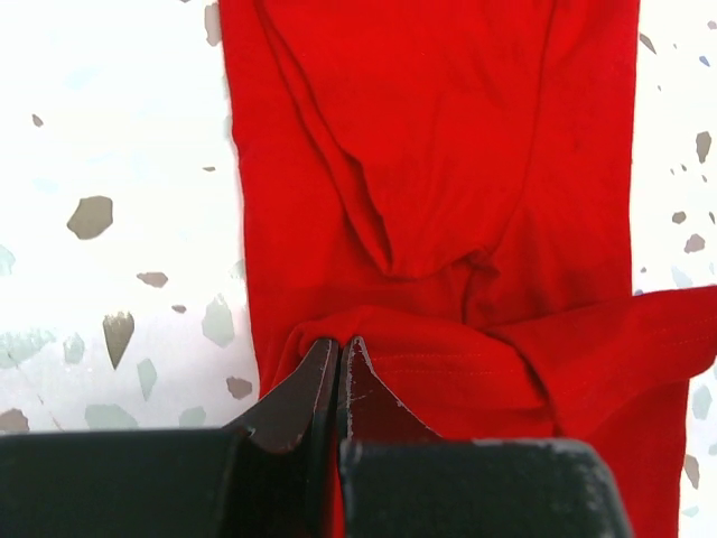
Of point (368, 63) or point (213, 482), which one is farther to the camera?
point (368, 63)

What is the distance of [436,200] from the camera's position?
0.21 meters

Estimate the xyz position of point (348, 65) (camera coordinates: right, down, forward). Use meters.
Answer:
(-0.008, -0.098, 0.205)

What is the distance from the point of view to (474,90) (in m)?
0.23

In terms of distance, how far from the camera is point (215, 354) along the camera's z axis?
7.04 inches

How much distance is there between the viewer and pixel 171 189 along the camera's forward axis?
0.591ft

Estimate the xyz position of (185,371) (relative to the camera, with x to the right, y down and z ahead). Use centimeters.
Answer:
(-7.2, 4.0, 17.4)

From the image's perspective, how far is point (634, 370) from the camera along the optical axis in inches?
7.11

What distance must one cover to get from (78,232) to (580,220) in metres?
0.24

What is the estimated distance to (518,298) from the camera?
0.22 meters

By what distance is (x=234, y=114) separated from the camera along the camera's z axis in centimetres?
18.9

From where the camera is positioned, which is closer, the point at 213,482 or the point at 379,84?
the point at 213,482

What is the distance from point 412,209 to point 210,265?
9.3 centimetres

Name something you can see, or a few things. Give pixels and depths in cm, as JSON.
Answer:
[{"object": "bright red soft cloth t-shirt", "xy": [449, 169], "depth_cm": 21.5}]

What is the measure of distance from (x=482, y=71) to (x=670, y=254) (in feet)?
0.55

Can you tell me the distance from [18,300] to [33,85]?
3.29 inches

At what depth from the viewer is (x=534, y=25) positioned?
0.25m

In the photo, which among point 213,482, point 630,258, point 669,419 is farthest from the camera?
point 630,258
